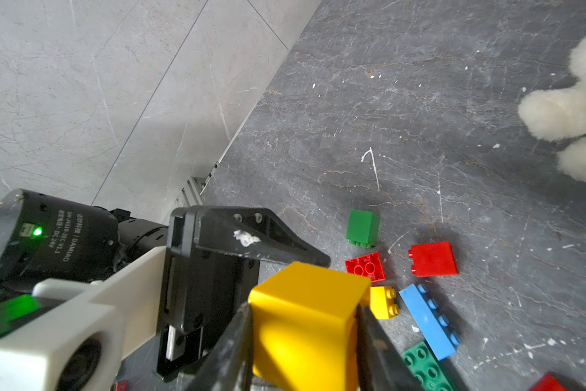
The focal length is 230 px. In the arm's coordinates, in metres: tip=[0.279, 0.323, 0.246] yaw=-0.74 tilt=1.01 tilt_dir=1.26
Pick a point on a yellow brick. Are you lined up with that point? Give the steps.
Yellow brick: at (382, 294)
Spot straight below the gripper: (310, 316)
Offset right in the picture: about -0.034 m (measured in the arm's xy plane; from this camera angle, the point appears right of the landing spot)
Offset up in the picture: about 0.009 m
Picture right, in the arm's axes = (cos(yaw), sin(yaw)) = (cos(-0.74), sin(-0.74)) = (0.738, -0.674)
Picture up, in the arm's axes = (-sin(yaw), cos(yaw)) = (0.674, 0.738)
Move = offset right * picture right + offset up * picture up = -0.034 * (0.738, -0.674) + 0.009 * (0.674, 0.738) = (-0.019, 0.030) m
Goal = tip + move = (0.279, 0.323) + (-0.019, 0.030) = (0.260, 0.353) m
Distance to move = sqrt((-0.019)^2 + 0.030^2) = 0.036 m
Lined up (within 0.02 m)? 0.036 >= 0.02, so no
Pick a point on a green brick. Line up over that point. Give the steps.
Green brick: at (364, 220)
Spot straight below the gripper: (310, 316)
Offset right in the picture: about -0.048 m (measured in the arm's xy plane; from this camera angle, the point appears right of the landing spot)
Offset up in the picture: about 0.091 m
Picture right, in the arm's axes = (cos(yaw), sin(yaw)) = (cos(-0.74), sin(-0.74)) = (0.738, -0.674)
Picture up, in the arm's axes = (-sin(yaw), cos(yaw)) = (0.674, 0.738)
Move = offset right * picture right + offset up * picture up = -0.048 * (0.738, -0.674) + 0.091 * (0.674, 0.738) = (0.026, 0.100) m
Goal = tip + move = (0.279, 0.323) + (0.026, 0.100) = (0.305, 0.423) m
Distance to move = sqrt(0.026^2 + 0.100^2) = 0.103 m
Already lined up (within 0.02 m)? 0.103 >= 0.02, so no
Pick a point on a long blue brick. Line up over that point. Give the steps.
Long blue brick: at (443, 339)
Spot straight below the gripper: (310, 316)
Offset right in the picture: about 0.021 m
Offset up in the picture: about -0.028 m
Picture right, in the arm's axes = (cos(yaw), sin(yaw)) = (cos(-0.74), sin(-0.74)) = (0.738, -0.674)
Picture up, in the arm's axes = (-sin(yaw), cos(yaw)) = (0.674, 0.738)
Move = offset right * picture right + offset up * picture up = 0.021 * (0.738, -0.674) + (-0.028) * (0.674, 0.738) = (-0.003, -0.035) m
Goal = tip + move = (0.279, 0.323) + (-0.003, -0.035) = (0.276, 0.288) m
Distance to move = sqrt((-0.003)^2 + (-0.035)^2) = 0.035 m
Already lined up (within 0.02 m)? 0.035 >= 0.02, so no
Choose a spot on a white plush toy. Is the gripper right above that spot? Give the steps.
White plush toy: at (556, 117)
Spot straight below the gripper: (310, 316)
Offset right in the picture: about 0.148 m
Offset up in the picture: about 0.145 m
Picture right, in the arm's axes = (cos(yaw), sin(yaw)) = (cos(-0.74), sin(-0.74)) = (0.738, -0.674)
Picture up, in the arm's axes = (-sin(yaw), cos(yaw)) = (0.674, 0.738)
Move = offset right * picture right + offset up * picture up = 0.148 * (0.738, -0.674) + 0.145 * (0.674, 0.738) = (0.207, 0.007) m
Goal = tip + move = (0.279, 0.323) + (0.207, 0.007) = (0.486, 0.330) m
Distance to move = sqrt(0.207^2 + 0.007^2) = 0.207 m
Lined up (within 0.02 m)? 0.207 >= 0.02, so no
